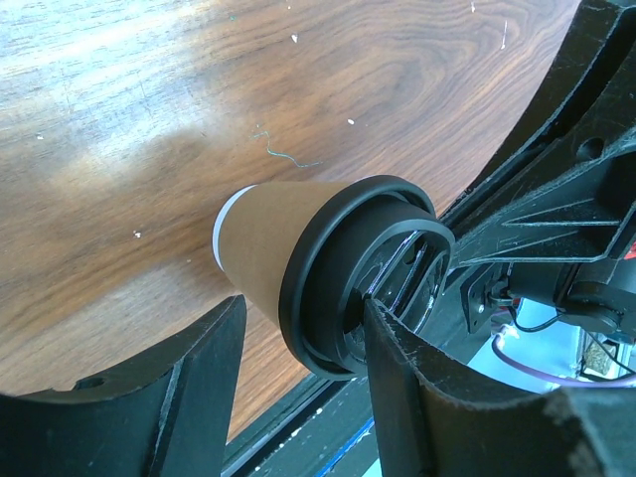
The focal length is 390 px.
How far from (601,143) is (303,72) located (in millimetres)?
157

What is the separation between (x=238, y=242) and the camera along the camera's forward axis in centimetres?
18.2

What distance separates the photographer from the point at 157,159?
18.5 centimetres

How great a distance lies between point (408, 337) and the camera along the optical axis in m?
0.103

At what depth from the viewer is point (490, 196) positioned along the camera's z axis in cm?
18.0

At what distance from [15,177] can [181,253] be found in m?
0.077

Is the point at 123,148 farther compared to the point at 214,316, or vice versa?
the point at 123,148

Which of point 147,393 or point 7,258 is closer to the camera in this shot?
point 147,393

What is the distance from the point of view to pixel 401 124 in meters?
0.294

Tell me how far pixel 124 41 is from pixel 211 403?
154mm

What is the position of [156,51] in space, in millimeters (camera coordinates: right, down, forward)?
(-76, -86, 174)

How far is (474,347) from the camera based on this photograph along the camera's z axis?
18.28 inches

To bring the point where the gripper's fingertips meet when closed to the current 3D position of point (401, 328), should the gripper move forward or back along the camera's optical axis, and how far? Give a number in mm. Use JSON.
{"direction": "back", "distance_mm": 39}

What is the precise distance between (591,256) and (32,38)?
0.253m

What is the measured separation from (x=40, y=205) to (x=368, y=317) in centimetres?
14.2

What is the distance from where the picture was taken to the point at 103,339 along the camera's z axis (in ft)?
0.617

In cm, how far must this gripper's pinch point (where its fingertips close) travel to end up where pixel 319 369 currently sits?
2.6

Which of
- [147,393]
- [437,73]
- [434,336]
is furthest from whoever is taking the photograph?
[434,336]

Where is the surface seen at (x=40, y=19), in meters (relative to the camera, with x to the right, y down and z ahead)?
(-0.108, -0.084, 0.146)

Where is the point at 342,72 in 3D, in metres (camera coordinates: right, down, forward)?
(0.011, -0.108, 0.245)

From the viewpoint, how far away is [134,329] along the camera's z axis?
0.197 meters

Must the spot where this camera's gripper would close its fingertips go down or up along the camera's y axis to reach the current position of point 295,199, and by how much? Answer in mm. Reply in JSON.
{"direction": "up", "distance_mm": 43}

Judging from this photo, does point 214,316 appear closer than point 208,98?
Yes

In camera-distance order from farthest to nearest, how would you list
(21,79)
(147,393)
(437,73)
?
1. (437,73)
2. (21,79)
3. (147,393)

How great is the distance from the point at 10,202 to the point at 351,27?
20.6 cm

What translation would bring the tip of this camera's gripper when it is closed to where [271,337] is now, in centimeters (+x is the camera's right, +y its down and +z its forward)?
(-2.7, 4.0, 11.1)

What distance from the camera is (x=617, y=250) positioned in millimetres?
175
